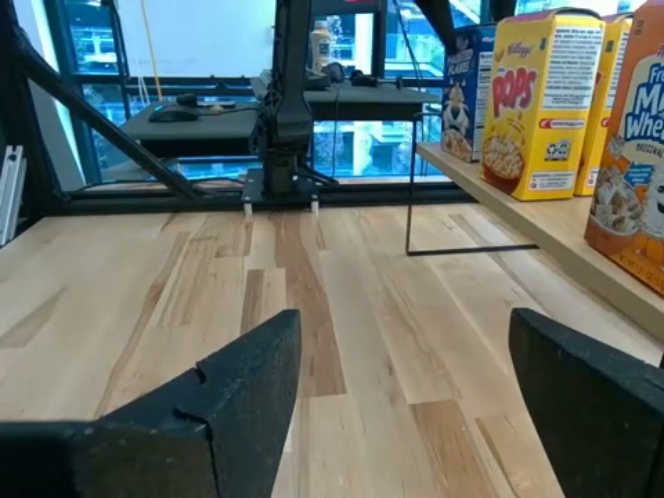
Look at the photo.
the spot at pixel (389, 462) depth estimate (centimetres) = 28.9
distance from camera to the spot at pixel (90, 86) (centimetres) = 339.5
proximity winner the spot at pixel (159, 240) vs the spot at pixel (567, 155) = spot at pixel (567, 155)
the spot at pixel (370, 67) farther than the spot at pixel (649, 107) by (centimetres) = 138.4
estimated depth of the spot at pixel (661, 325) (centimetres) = 18.0
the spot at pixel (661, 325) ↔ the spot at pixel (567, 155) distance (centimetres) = 16.1
